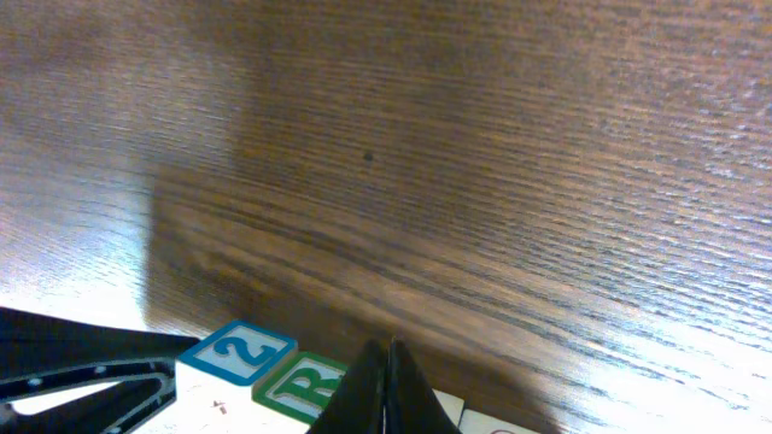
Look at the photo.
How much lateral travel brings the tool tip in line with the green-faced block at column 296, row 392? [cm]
left 2.7
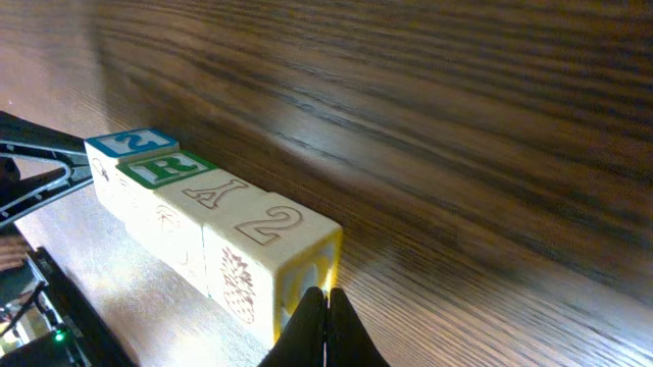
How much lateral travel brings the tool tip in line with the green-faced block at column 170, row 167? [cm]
left 6.1
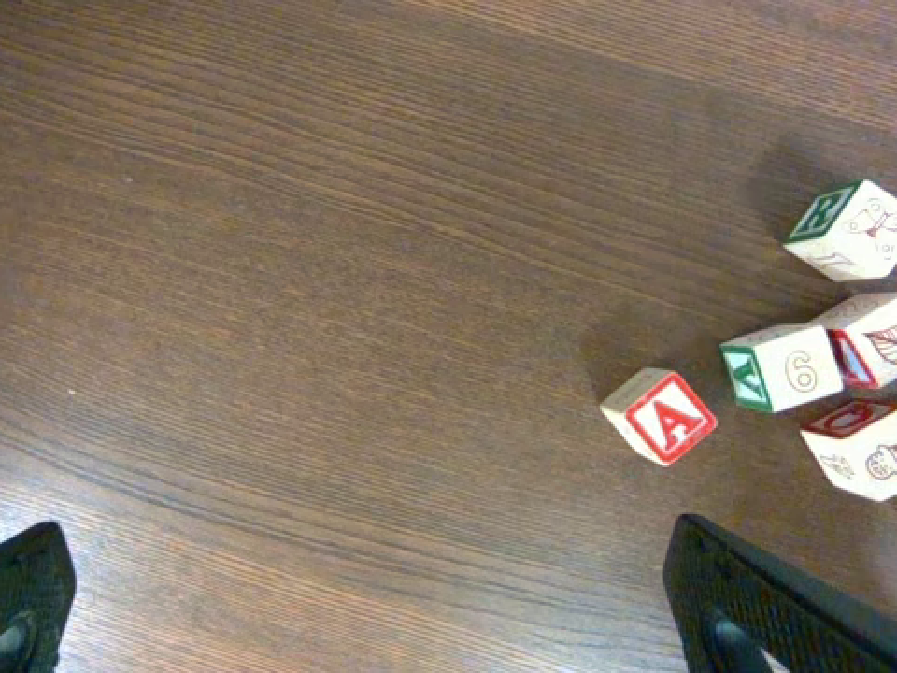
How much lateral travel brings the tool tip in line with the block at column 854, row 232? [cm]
right 20.1
